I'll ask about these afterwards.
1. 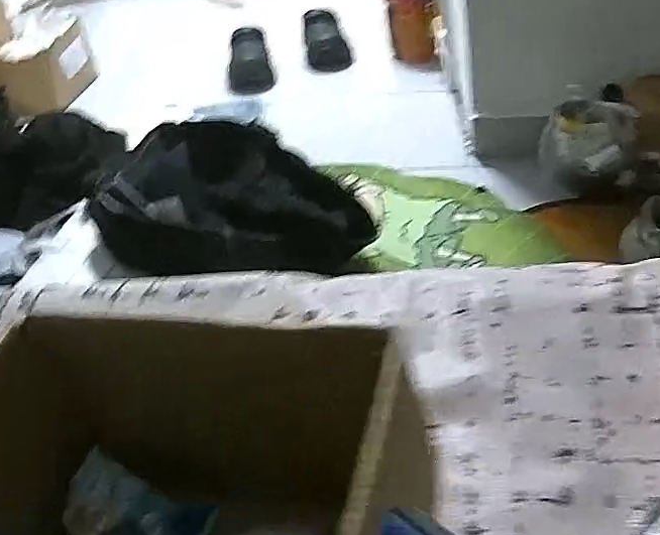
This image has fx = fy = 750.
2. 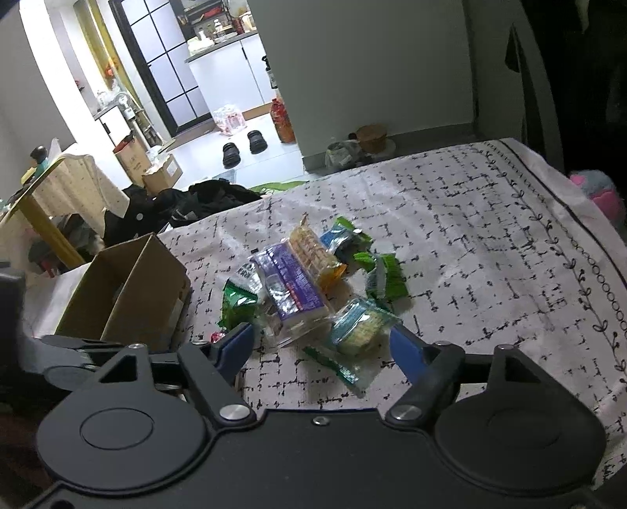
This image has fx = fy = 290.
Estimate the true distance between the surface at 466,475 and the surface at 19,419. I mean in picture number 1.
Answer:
approx. 19cm
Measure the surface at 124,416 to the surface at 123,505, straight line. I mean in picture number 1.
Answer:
approx. 4cm
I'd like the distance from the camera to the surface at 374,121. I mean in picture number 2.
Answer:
approx. 129cm
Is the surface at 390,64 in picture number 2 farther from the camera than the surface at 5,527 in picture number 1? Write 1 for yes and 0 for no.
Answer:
1
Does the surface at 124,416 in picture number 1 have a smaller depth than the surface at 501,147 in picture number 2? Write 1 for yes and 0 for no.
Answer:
1
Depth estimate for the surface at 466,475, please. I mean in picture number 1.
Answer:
approx. 31cm
